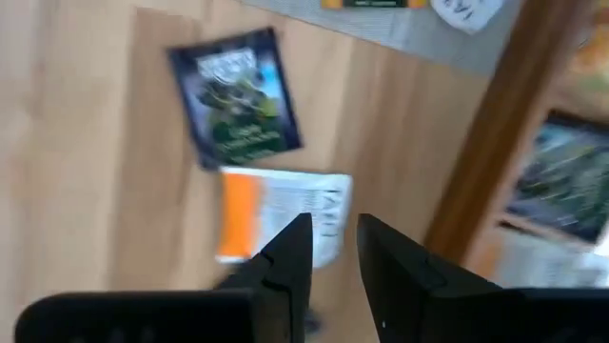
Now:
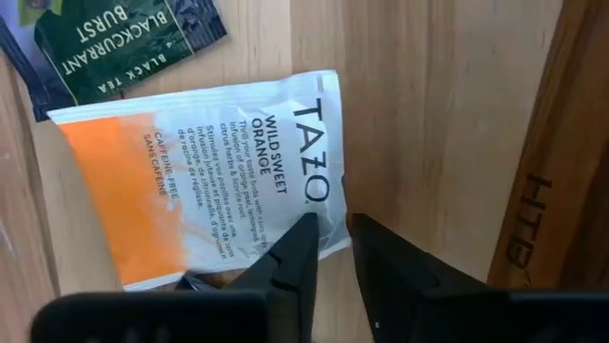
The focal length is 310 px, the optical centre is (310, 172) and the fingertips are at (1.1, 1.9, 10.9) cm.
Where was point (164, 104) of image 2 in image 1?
[269, 172]
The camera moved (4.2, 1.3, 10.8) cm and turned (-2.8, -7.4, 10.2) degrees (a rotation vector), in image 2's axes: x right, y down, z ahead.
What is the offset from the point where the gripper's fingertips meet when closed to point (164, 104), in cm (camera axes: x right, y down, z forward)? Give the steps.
Match in image 1: (269, 172)
Lens distortion: small
Corrected for the turn = (269, 172) rotated by (2.8, 7.4, -10.2) degrees = (308, 161)
Parallax in x = 308 − 164 = 144 px
Pixels from centre = 308 − 310 = -2 px
Depth = (focal length × move right − pixels from centre × move ahead) / parallax = (310 × 4.2 − (-2) × 10.8) / 144 = (1302 − (-21.6)) / 144 = 1323.6 / 144 = 9.2 cm
Right of the camera = (x − centre x) × depth / focal length = (164 − 310) × 9.2 / 310 = -4.3 cm
Down from the camera = (y − centre y) × depth / focal length = (104 − 172) × 9.2 / 310 = -2.0 cm
Offset = (right, down, depth) − fingertips = (-4.3, -2.0, 9.2) − (1.1, 1.9, 10.9) = (-5.4, -3.9, -1.7) cm
Between the fingers? no
